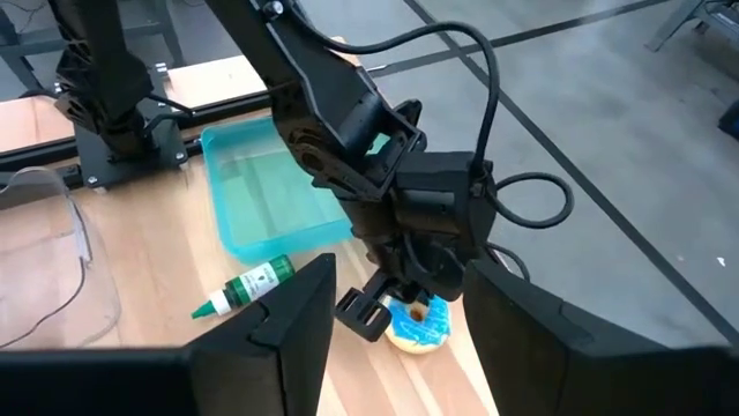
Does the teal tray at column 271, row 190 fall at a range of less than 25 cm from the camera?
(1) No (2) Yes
1
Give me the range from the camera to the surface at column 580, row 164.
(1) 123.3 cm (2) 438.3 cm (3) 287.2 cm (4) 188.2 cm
4
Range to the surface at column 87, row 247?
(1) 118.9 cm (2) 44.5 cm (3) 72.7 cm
2
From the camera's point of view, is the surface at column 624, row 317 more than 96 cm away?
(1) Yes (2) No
1
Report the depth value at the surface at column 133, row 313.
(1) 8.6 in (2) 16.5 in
2
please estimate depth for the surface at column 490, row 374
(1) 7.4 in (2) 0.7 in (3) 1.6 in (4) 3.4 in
4
